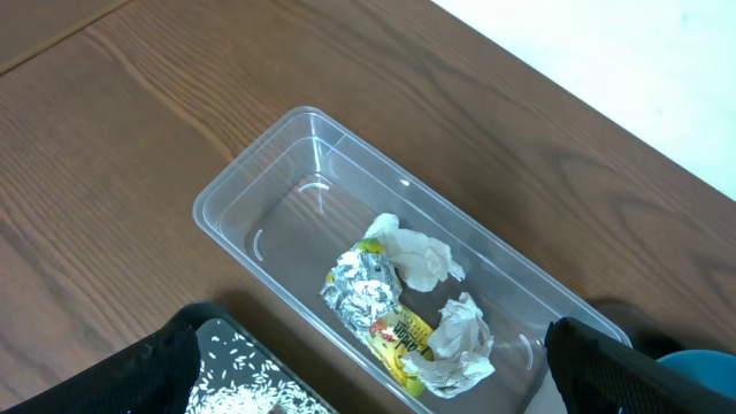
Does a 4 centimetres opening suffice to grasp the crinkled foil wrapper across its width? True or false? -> False
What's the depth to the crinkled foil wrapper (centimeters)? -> 31.5 centimetres
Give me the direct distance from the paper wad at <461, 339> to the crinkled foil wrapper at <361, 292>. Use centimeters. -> 9.5 centimetres
